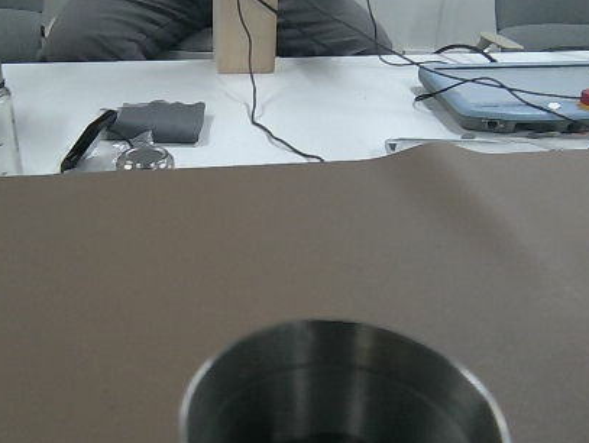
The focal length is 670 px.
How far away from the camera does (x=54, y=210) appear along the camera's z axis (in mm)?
434

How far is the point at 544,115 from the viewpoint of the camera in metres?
0.869

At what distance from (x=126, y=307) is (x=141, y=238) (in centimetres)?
7.1

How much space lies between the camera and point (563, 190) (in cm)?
49.6

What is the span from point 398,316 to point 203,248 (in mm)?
123

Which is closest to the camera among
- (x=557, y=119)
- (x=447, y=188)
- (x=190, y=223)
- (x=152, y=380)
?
(x=152, y=380)

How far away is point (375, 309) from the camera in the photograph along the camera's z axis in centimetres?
35.8

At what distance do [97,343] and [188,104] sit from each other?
2.165 ft

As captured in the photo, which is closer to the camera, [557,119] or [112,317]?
[112,317]

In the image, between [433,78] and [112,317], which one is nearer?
[112,317]

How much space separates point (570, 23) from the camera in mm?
2058

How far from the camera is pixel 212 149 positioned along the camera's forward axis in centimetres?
80.1

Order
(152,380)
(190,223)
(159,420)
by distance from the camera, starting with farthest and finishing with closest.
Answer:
(190,223), (152,380), (159,420)

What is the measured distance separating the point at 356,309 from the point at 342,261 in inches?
1.80

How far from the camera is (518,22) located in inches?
79.83

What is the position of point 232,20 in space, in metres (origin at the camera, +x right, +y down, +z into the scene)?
(-0.097, -0.314, 1.041)

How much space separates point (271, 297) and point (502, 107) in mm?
627

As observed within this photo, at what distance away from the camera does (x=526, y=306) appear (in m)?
0.367

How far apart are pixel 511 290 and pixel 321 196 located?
0.481ft

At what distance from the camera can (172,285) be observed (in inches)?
14.46

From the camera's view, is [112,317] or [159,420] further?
[112,317]

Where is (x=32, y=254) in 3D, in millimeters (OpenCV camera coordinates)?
(-153, 19, 388)

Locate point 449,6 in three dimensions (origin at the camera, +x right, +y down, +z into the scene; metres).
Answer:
(0.568, -0.790, 2.476)
